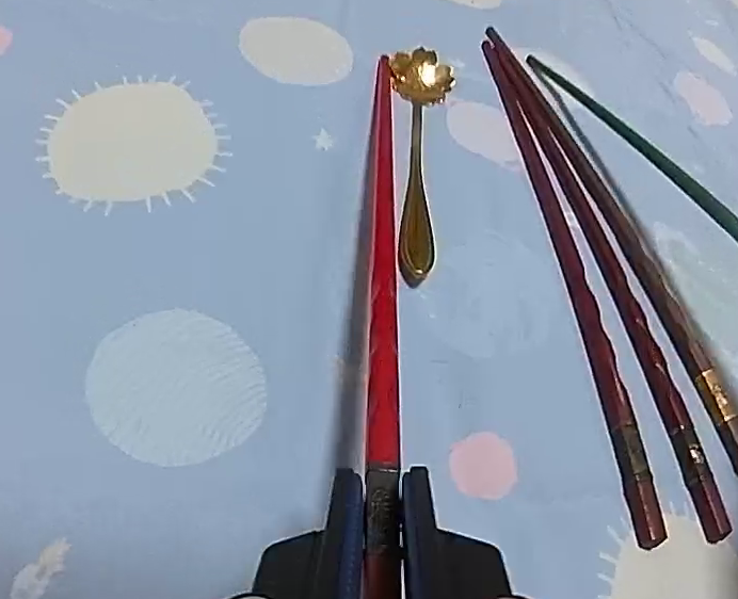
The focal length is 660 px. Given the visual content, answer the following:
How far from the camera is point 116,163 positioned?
0.21 m

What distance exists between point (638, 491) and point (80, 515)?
0.16 m

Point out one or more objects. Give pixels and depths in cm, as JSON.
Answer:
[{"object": "red chopstick", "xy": [380, 262], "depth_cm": 20.3}, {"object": "gold spoon", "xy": [419, 156], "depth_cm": 24.5}]

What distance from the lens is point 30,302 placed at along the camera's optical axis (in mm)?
173

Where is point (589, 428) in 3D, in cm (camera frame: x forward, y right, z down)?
(19.3, 6.8, 4.0)

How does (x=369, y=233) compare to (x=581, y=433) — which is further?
(x=369, y=233)

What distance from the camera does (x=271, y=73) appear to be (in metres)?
0.25

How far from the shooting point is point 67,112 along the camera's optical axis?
217 mm

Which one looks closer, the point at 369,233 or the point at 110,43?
the point at 369,233

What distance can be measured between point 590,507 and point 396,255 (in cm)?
9.9

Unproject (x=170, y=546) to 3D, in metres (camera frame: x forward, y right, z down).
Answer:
(0.146, -0.048, 0.059)

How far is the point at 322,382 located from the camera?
0.18 metres

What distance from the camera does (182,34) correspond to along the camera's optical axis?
0.839 feet

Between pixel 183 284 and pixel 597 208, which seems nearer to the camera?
pixel 183 284

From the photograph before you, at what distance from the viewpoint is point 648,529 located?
0.17 metres

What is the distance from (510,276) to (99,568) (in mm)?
157

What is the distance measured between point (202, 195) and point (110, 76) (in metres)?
0.07

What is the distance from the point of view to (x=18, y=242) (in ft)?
0.60
